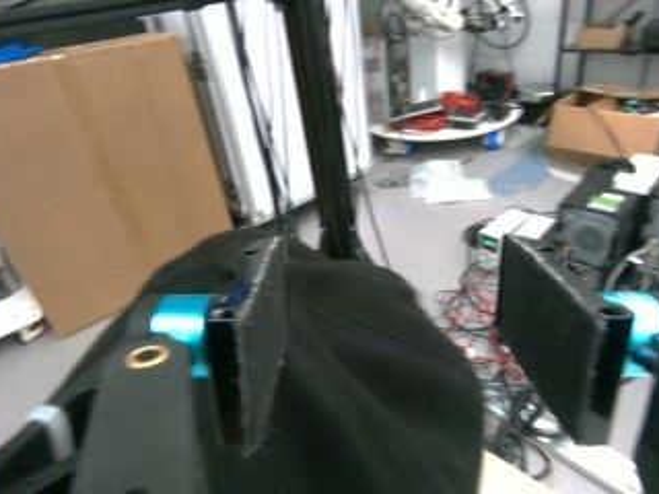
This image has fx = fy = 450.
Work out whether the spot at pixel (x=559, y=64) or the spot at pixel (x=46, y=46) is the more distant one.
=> For the spot at pixel (x=559, y=64) versus the spot at pixel (x=46, y=46), the deeper object is the spot at pixel (x=559, y=64).
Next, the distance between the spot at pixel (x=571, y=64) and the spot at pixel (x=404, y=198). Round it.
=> The straight-line distance between the spot at pixel (x=571, y=64) and the spot at pixel (x=404, y=198) is 1.5 meters.
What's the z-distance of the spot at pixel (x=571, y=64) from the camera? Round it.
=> The camera's distance to the spot at pixel (x=571, y=64) comes out to 2.7 meters.
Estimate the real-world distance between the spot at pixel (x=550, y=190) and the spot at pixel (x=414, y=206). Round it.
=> The 3D distance between the spot at pixel (x=550, y=190) and the spot at pixel (x=414, y=206) comes to 0.6 meters.
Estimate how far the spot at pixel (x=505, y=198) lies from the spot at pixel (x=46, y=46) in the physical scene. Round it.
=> The actual distance between the spot at pixel (x=46, y=46) and the spot at pixel (x=505, y=198) is close to 1.9 meters.
